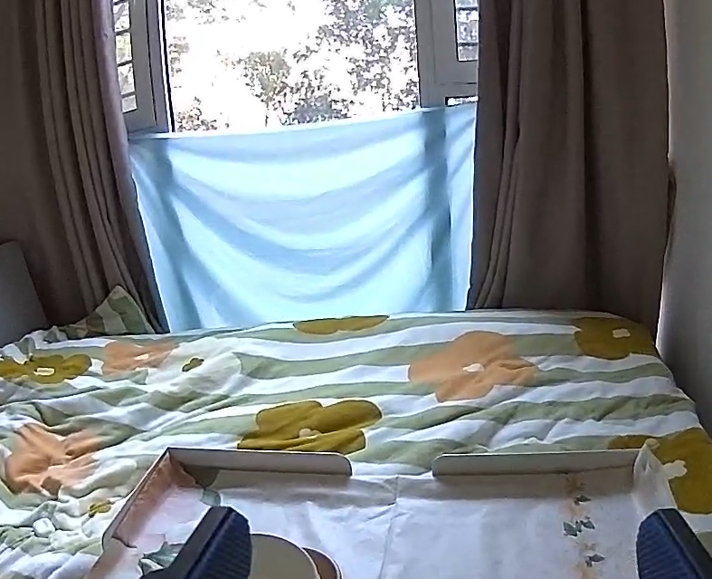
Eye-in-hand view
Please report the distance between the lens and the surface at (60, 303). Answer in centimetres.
192.6 centimetres.
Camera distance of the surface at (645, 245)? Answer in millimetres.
1480 millimetres.
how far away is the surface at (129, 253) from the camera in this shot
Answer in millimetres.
1929 millimetres.
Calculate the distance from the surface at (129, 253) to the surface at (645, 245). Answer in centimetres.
173.4 centimetres.
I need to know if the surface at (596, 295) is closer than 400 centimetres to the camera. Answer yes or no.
Yes.
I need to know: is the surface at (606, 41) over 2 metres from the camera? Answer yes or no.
No.
